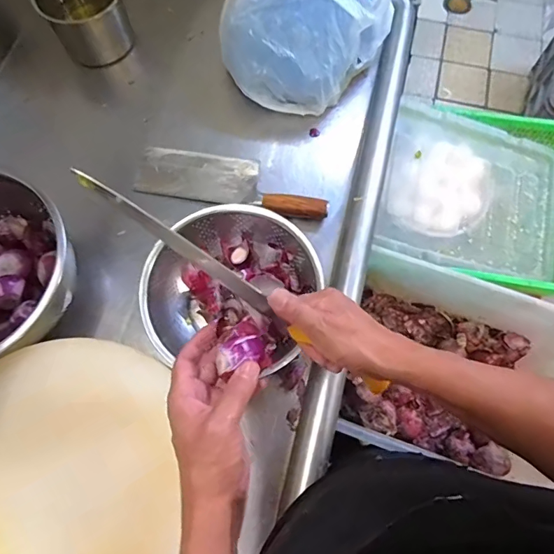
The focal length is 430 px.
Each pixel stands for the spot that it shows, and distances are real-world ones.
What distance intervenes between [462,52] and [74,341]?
6.796 ft

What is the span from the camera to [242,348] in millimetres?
377

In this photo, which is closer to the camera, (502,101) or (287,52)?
(287,52)

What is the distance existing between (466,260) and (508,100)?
1346mm

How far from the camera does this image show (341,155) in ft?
2.35

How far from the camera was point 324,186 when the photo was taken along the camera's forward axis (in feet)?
2.28

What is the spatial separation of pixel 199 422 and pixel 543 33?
7.610ft

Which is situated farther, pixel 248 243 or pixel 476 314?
pixel 476 314

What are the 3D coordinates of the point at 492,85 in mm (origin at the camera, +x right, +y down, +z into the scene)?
(913, -809, 1813)

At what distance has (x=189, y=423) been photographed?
0.34 m

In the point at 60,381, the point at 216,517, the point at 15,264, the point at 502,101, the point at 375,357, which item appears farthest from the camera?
the point at 502,101

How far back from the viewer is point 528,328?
76.2 centimetres

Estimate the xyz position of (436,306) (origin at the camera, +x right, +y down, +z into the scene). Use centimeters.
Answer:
(31.0, 5.6, 83.2)

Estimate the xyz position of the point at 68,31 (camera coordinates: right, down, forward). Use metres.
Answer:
(-0.349, -0.409, 0.716)

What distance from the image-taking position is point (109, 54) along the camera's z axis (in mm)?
773

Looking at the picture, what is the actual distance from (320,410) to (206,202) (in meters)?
0.35

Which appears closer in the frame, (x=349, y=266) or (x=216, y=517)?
(x=216, y=517)

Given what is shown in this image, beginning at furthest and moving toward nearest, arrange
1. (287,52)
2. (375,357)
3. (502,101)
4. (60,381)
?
(502,101) → (287,52) → (60,381) → (375,357)

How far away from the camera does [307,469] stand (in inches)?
20.75

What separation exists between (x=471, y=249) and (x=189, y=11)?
0.70 meters

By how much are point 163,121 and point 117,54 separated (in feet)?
0.60

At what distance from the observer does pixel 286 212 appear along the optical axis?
0.65m

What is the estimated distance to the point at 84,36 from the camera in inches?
28.62
